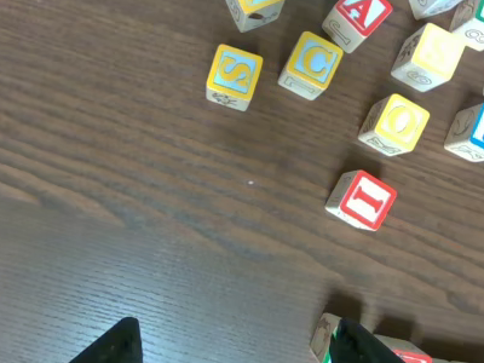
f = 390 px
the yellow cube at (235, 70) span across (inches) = 1
